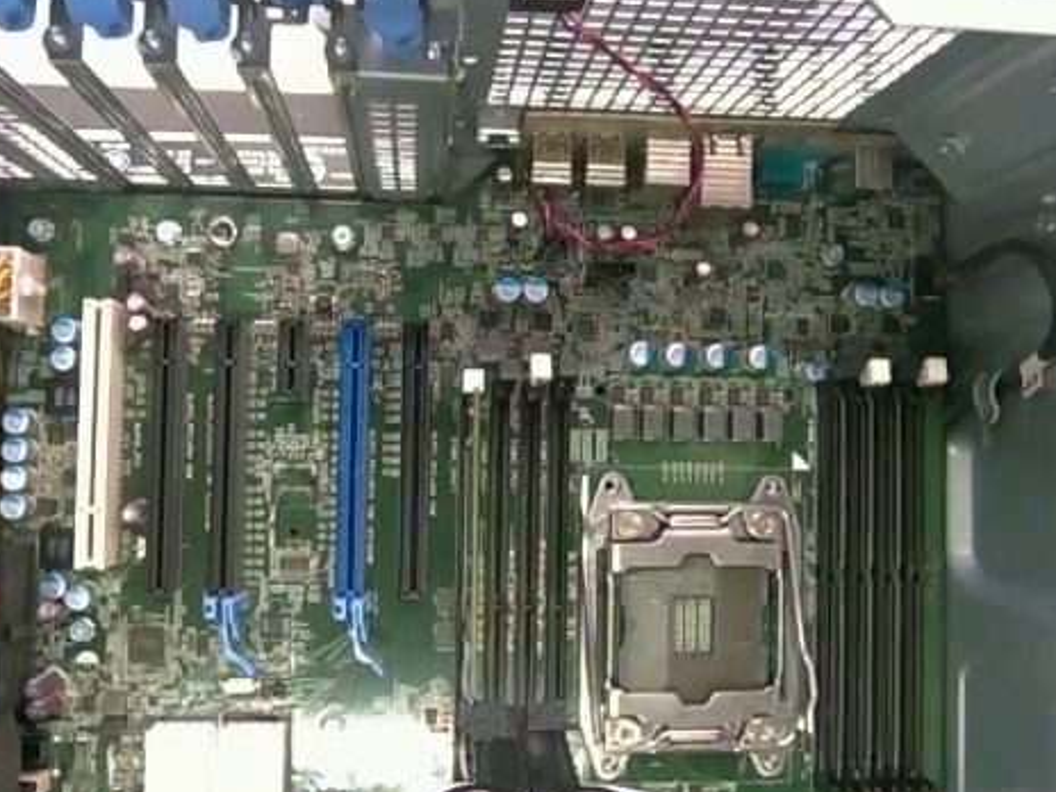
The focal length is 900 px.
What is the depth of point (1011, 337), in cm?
28.6
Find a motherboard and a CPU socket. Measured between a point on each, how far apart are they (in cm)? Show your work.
Motherboard: pixel (365, 476), depth ≈ 29.9 cm
CPU socket: pixel (693, 636), depth ≈ 30.6 cm
Gap across the image ≈ 12.4 cm
Depth gap = 30.6 - 29.9 = 0.7 cm
Total distance = sqrt(gap across the image^2 + depth gap^2) = sqrt(12.4^2 + 0.7^2) = 12.4 cm
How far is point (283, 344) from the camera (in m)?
0.296
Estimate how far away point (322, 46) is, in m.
0.199
